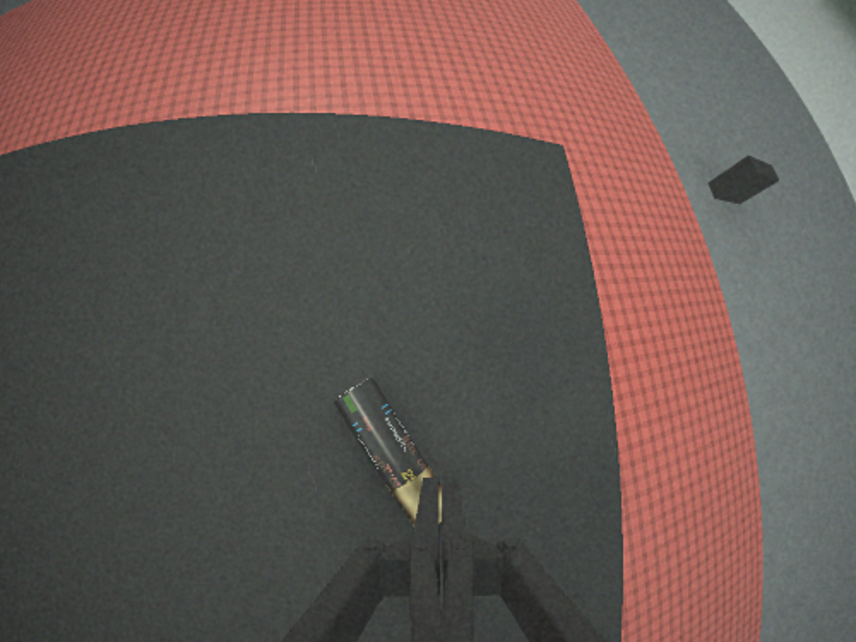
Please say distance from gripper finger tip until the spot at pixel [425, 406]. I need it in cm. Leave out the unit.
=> 4.9
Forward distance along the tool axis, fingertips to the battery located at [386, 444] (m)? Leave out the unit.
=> 0.011
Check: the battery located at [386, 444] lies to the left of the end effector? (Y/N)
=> Y
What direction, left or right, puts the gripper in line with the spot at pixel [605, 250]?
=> right
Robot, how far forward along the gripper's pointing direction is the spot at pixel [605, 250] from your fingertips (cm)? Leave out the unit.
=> 11.1
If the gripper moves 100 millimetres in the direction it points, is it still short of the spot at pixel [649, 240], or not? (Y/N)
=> Y
